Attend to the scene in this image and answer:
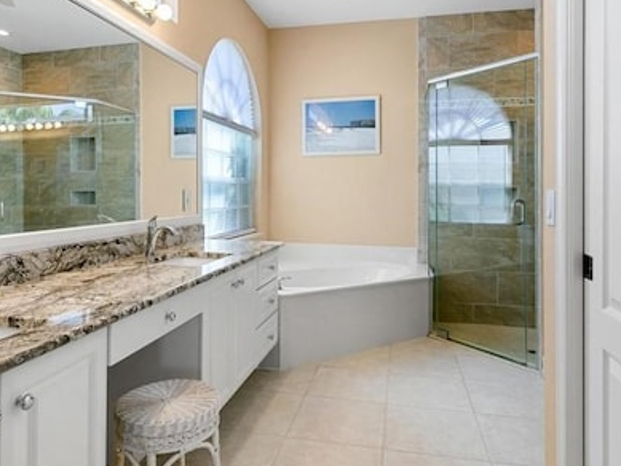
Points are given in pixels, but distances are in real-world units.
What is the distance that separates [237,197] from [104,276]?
2335mm

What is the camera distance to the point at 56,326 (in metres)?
1.07

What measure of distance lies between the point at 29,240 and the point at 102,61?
36.1 inches

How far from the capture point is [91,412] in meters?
1.16

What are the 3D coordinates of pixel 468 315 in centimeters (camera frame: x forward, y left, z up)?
(377, -130, -66)

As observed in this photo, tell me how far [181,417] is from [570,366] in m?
1.17

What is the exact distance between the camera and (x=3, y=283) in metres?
1.48

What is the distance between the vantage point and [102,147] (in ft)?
6.73

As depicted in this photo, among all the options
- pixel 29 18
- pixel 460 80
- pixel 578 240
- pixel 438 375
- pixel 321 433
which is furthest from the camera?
pixel 460 80

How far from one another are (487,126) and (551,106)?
2.42 metres

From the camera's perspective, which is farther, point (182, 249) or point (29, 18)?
point (182, 249)

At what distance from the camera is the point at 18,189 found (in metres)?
1.58

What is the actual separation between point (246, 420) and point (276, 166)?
2.70 meters

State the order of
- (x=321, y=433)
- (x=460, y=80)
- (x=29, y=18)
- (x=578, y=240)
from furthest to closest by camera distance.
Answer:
(x=460, y=80) > (x=321, y=433) > (x=29, y=18) > (x=578, y=240)

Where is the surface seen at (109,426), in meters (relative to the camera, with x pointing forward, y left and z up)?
(1.95, 0.86, -0.82)

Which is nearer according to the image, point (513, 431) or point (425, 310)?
point (513, 431)

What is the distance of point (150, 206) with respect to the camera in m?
2.39

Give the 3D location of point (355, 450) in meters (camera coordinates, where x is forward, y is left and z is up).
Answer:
(2.11, -0.20, -0.98)

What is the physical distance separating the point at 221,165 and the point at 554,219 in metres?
2.75

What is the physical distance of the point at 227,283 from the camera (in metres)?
2.07

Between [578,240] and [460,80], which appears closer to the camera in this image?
[578,240]

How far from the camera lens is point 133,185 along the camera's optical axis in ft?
7.38

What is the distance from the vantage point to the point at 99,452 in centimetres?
120
